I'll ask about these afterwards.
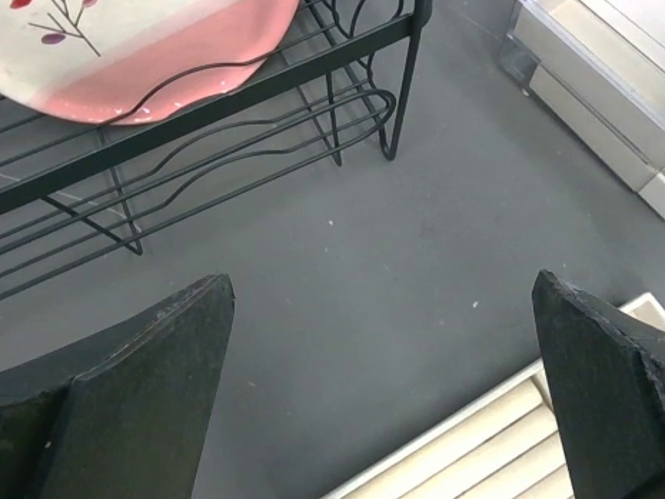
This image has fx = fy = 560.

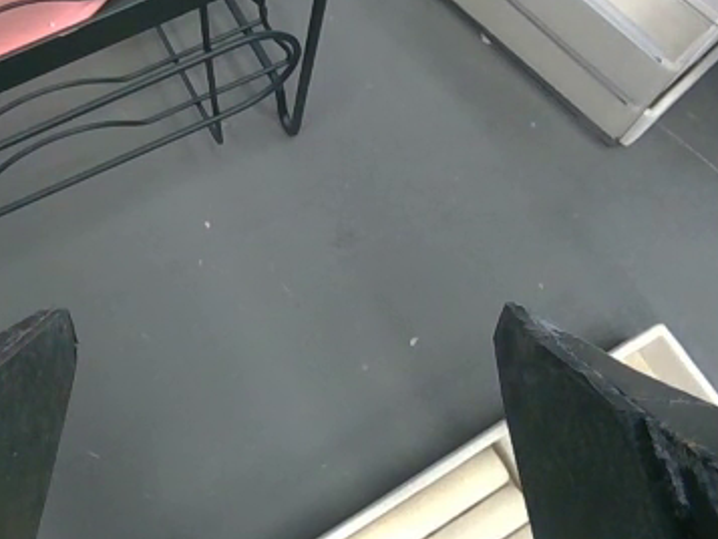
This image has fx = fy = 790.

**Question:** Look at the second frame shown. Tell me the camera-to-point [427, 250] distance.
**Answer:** Roughly 36.2 cm

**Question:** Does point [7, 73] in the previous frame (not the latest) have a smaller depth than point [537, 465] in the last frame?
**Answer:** No

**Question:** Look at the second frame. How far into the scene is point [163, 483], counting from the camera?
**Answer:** Roughly 32.1 cm

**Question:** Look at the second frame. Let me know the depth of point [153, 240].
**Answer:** Roughly 35.2 cm

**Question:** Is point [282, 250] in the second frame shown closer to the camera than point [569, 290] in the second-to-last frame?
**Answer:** No

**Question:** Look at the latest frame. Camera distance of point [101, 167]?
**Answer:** Roughly 32.3 cm

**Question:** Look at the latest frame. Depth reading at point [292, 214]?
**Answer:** Roughly 36.2 cm

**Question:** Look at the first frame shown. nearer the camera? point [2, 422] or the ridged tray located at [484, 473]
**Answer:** Point [2, 422]

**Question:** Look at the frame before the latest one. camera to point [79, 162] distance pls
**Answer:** Roughly 22.9 cm

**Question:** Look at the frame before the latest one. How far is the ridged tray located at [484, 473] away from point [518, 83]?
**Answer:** Roughly 26.1 cm

